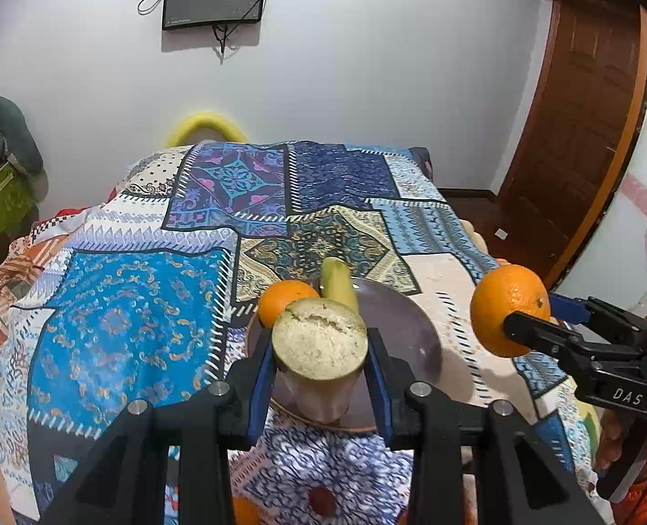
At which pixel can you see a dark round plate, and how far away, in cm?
(405, 335), 29.1 cm

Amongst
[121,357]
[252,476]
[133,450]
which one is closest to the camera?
[133,450]

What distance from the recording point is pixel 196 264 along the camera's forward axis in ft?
1.11

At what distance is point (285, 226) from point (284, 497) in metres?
0.36

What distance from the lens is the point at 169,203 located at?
391 mm

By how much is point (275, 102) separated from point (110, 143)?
79.3cm

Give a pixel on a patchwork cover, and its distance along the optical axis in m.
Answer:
[138, 308], 0.251 m

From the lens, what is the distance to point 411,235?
1.504 ft

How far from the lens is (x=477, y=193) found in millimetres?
1972

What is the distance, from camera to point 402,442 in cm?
6.5

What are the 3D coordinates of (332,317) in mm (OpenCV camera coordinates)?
(4, 22, 112)

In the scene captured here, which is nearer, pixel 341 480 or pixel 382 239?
pixel 341 480

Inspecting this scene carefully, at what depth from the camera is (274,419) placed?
0.21 meters

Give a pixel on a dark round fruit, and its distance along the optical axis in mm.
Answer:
[322,501], 157 mm

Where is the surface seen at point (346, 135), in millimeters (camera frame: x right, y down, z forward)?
(121, -655, 1338)

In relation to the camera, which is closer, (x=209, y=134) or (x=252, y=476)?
(x=252, y=476)

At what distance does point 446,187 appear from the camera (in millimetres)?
1839

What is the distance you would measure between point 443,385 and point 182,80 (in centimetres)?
130.2

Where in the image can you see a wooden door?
[586,121]

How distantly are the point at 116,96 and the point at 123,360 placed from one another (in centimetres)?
120.6

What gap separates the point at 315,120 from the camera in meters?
1.23
